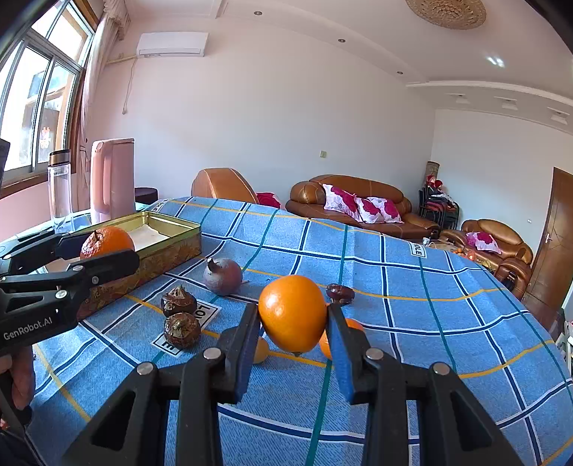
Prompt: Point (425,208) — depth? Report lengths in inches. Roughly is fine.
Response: 133

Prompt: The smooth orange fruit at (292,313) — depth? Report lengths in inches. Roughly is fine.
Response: 4

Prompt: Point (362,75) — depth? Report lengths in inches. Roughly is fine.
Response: 105

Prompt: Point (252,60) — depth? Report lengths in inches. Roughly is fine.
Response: 83

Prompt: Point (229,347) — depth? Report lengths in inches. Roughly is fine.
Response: 3

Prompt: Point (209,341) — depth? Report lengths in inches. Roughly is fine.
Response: 8

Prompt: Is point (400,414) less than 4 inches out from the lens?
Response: Yep.

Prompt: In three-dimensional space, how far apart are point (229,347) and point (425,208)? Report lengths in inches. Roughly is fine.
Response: 161

